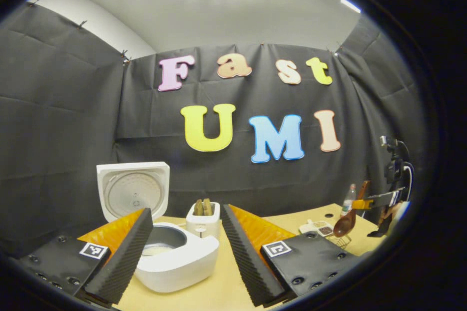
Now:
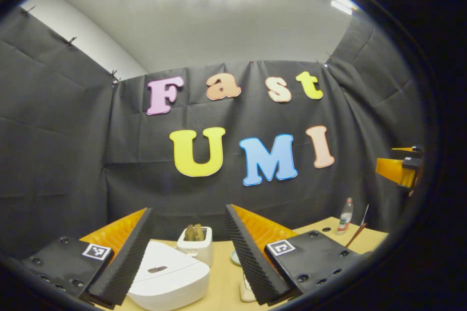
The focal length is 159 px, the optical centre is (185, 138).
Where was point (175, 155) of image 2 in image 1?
[185, 130]
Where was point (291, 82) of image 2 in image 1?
[301, 66]
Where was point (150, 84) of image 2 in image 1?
[161, 62]
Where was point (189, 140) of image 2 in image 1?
[200, 115]
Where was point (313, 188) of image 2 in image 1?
[319, 172]
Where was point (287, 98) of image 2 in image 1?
[297, 80]
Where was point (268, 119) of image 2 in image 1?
[278, 99]
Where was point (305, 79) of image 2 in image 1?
[315, 64]
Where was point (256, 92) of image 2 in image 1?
[266, 73]
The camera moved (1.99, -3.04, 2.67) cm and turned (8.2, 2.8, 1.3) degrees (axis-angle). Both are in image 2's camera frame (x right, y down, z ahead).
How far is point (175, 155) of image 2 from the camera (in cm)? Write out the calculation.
Same point in image 1: (185, 130)
Lens distortion: small
Corrected for the turn = (185, 130) rotated by (-8.2, -2.8, -1.3) degrees = (177, 153)
Shift in x = 177 - 175 = 2 px, too small to triangulate
Depth by eye ≈ 101.0 cm
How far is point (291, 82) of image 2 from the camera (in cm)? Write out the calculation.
Same point in image 1: (301, 66)
Lens distortion: too large to triangulate
Depth by eye ≈ 97.6 cm
